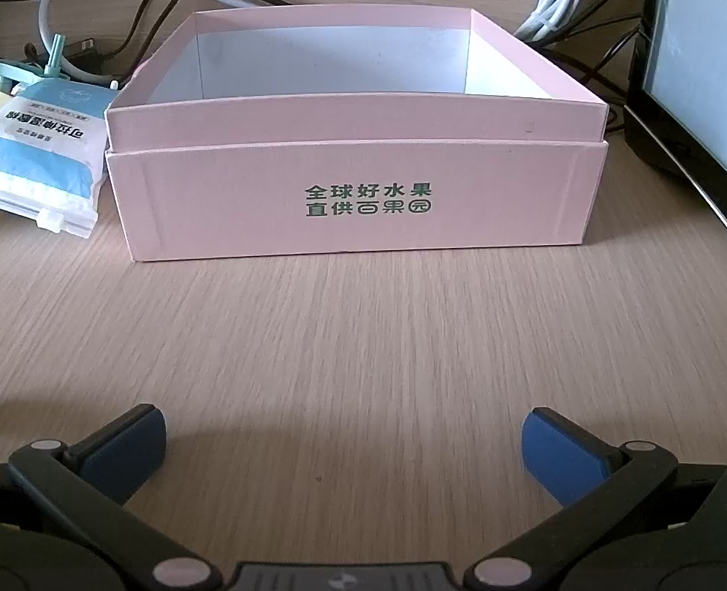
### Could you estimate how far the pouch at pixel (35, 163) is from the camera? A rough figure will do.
22 centimetres

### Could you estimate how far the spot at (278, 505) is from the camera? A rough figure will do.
15 centimetres

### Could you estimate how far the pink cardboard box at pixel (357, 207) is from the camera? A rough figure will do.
22 centimetres

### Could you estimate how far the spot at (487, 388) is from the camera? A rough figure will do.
18 centimetres

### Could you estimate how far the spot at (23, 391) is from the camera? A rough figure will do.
17 centimetres

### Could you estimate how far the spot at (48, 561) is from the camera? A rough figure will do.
5 centimetres

